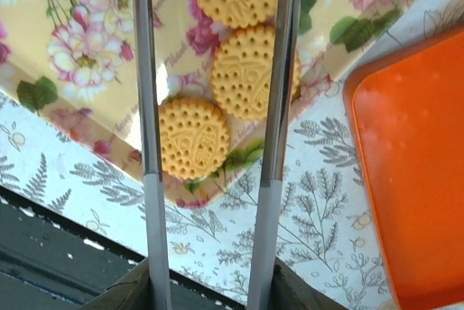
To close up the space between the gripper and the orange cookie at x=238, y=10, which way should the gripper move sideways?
right
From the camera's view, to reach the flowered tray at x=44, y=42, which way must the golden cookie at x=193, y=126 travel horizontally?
left
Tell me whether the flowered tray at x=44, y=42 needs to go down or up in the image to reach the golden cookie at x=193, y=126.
down
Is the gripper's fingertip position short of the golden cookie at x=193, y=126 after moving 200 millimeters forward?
no
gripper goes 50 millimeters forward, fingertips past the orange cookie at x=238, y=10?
no
